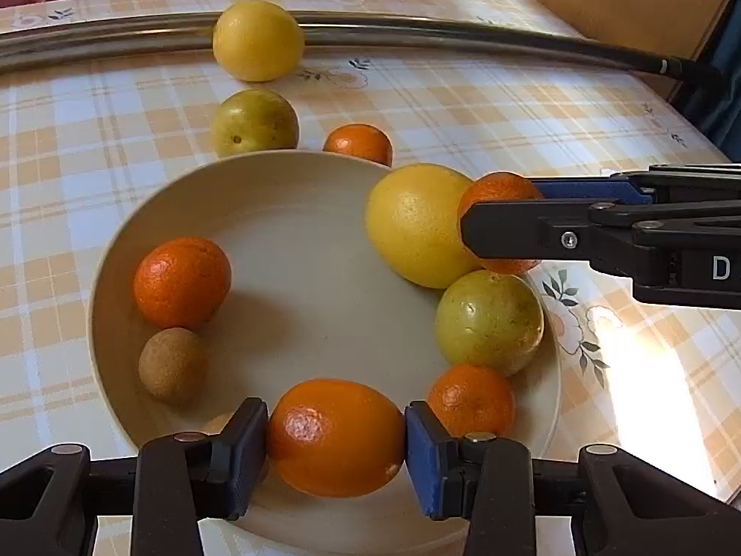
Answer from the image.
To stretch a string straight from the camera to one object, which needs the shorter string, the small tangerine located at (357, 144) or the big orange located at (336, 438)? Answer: The big orange.
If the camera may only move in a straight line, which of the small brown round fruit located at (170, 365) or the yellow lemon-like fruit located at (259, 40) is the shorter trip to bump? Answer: The small brown round fruit.
